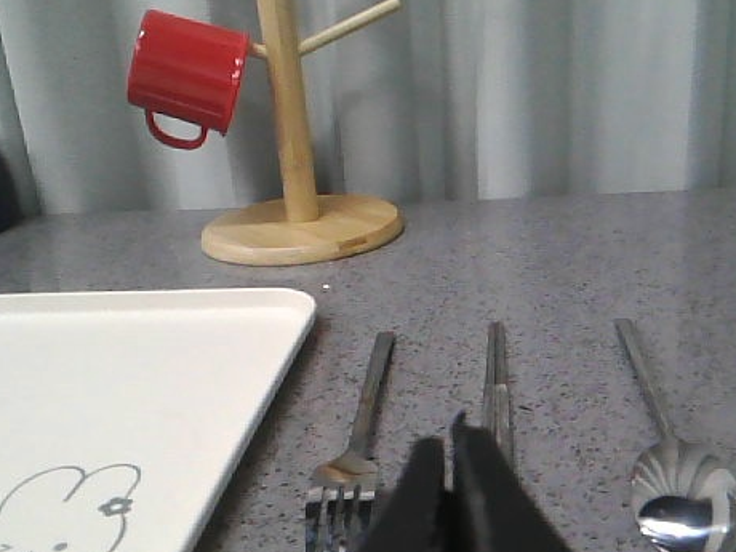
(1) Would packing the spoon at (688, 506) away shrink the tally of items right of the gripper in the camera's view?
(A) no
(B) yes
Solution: B
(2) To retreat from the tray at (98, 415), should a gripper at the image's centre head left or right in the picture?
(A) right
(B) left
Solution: A
